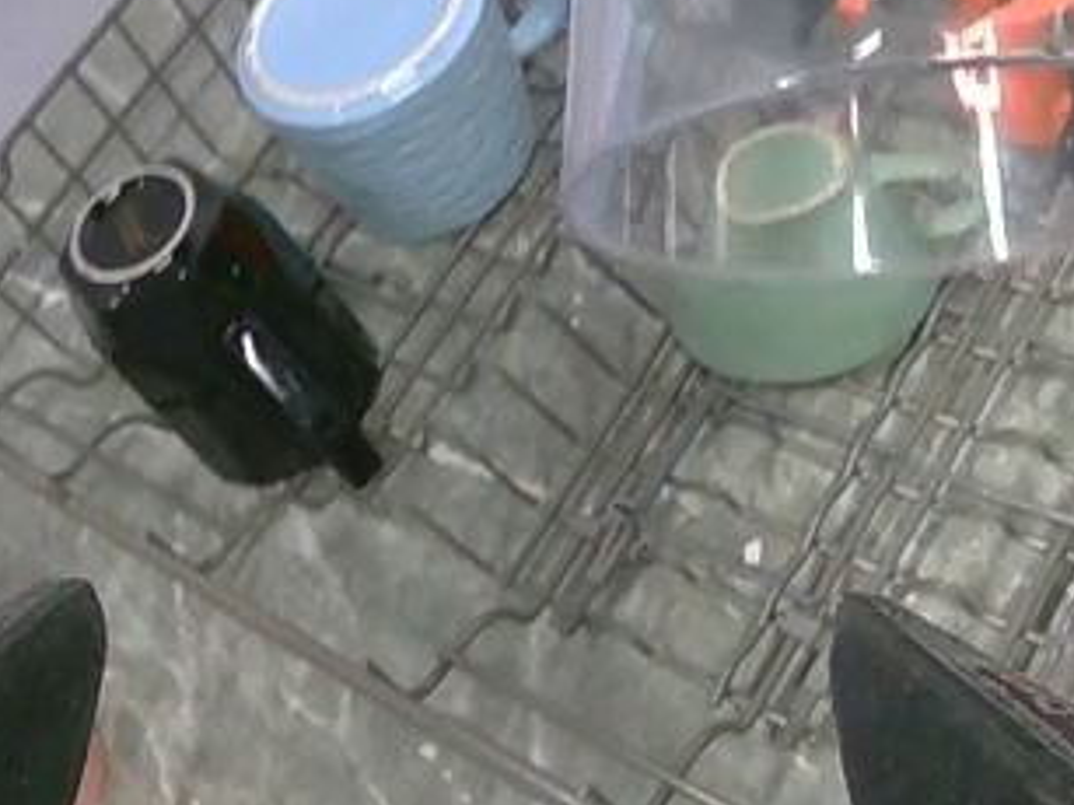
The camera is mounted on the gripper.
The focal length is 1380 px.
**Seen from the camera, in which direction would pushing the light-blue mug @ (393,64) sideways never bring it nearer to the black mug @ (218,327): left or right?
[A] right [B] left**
A

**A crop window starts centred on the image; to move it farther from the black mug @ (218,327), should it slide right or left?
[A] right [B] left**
A

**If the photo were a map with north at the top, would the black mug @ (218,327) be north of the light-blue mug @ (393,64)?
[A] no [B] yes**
A

